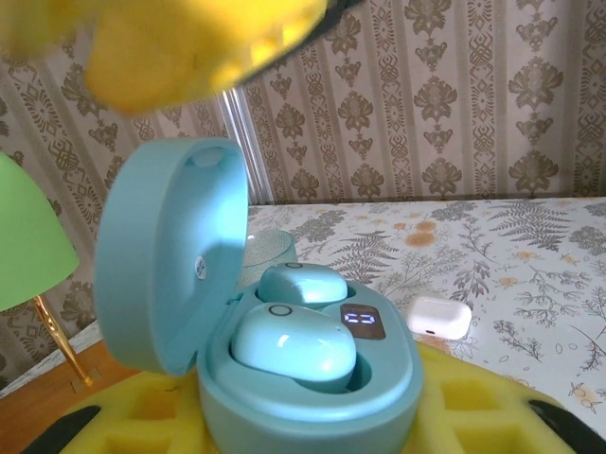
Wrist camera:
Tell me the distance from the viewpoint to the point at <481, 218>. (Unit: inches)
21.0 inches, roughly.
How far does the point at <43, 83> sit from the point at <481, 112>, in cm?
Straight line: 63.0 centimetres.
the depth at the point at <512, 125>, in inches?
It's about 22.4 inches away.
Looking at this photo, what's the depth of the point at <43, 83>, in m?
About 0.477 metres from the camera.
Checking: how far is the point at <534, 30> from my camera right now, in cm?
The depth is 50.5 centimetres.
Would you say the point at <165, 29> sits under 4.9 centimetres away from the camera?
no
